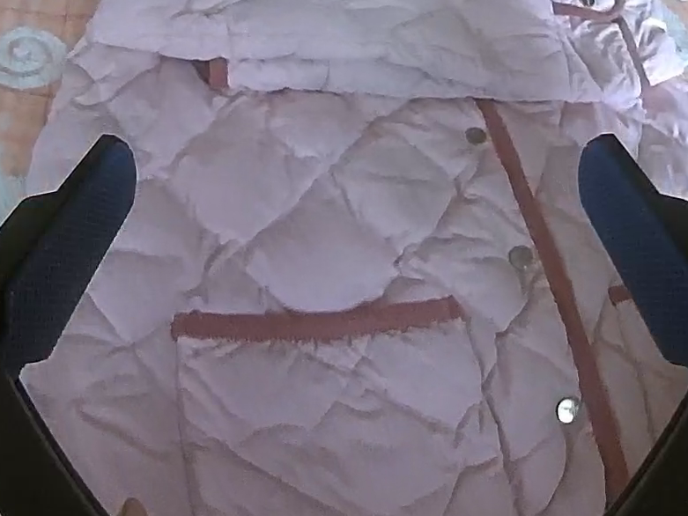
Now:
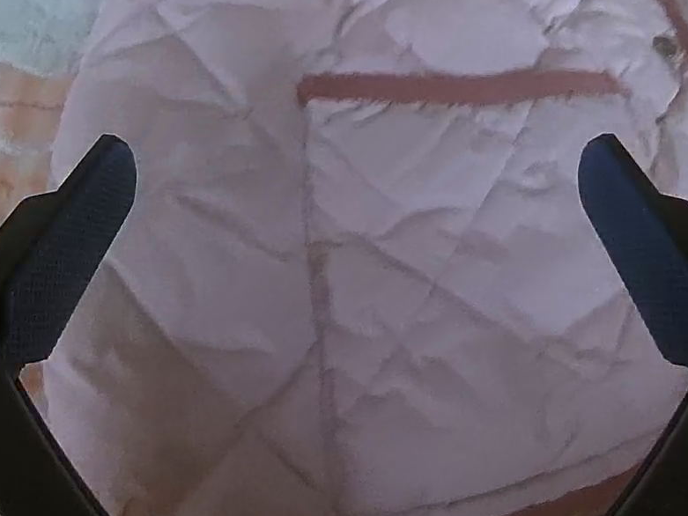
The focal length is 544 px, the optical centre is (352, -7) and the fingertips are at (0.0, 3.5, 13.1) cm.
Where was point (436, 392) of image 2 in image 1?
out of view
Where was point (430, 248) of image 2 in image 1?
[275, 455]
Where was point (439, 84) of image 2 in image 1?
[289, 323]
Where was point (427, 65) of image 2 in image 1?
[281, 304]
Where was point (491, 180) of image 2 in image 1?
[328, 404]
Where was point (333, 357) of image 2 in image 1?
out of view
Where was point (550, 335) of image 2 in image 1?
out of view
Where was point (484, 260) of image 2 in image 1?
[319, 465]
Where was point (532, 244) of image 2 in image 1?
[362, 454]
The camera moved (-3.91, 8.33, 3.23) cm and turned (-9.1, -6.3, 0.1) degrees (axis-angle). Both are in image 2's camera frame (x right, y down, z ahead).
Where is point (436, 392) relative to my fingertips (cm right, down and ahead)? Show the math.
Match in image 1: out of view, so can't triangulate
Depth by eye ≈ 13.7 cm
Right of the camera ≈ 2.7 cm
Down from the camera ≈ 12.7 cm
From the fingertips = (right, down, depth) − fingertips = (2.7, 12.7, 13.7) − (0.0, 3.5, 13.1) = (2.7, 9.2, 0.6) cm
Between the fingers? no
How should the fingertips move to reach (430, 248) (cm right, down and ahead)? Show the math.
Match in image 1: (275, 455)
Lens distortion: too large to triangulate
Depth by eye ≈ 16.9 cm
Right of the camera ≈ 2.6 cm
Down from the camera ≈ 8.7 cm
From the fingertips = (right, down, depth) − fingertips = (2.6, 8.7, 16.9) − (0.0, 3.5, 13.1) = (2.6, 5.2, 3.8) cm
Between the fingers? no
